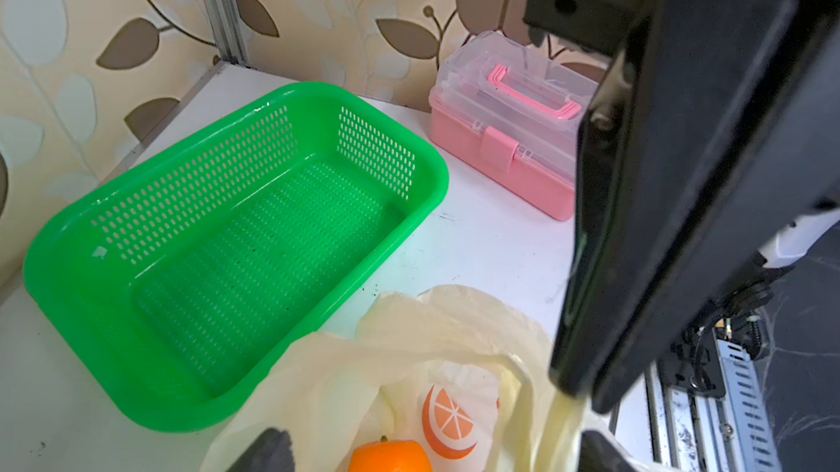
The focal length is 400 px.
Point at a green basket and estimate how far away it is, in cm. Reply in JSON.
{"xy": [205, 260], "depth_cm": 47.8}
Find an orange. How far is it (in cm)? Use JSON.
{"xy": [389, 469], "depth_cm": 32.9}
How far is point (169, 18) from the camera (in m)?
0.61
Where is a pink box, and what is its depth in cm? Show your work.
Location: (509, 100)
Edges: (489, 175), (549, 60)
Span in pixels = √((549 − 489)² + (175 − 60)²) = 130 px
Physical span ≈ 17.6 cm
Distance from the camera = focal length × physical span / span in pixels = 400 × 17.6 / 130 = 54.2 cm
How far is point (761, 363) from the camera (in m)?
0.48
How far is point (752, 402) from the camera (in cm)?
44.8
